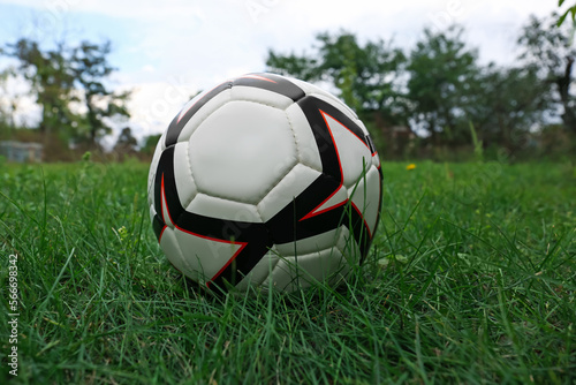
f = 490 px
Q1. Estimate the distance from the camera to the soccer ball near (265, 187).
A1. Approx. 17.4 inches

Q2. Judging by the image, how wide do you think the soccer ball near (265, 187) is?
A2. Approx. 8.7 inches

